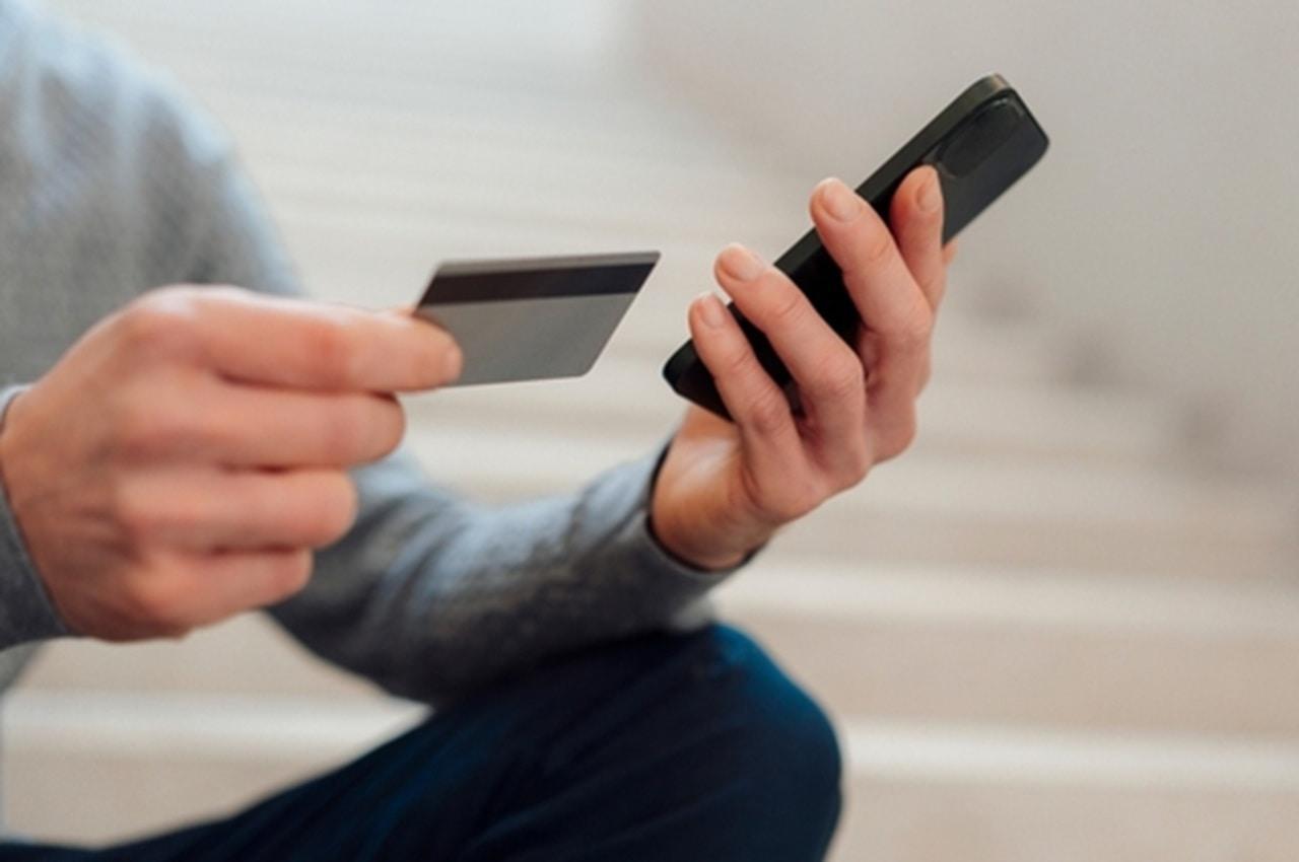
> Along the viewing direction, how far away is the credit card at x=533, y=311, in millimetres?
Approx. 683 mm
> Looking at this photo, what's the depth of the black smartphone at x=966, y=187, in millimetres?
Approx. 761 mm
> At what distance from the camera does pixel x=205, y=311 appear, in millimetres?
Approx. 622 mm
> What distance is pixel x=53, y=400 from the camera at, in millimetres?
Approx. 644 mm
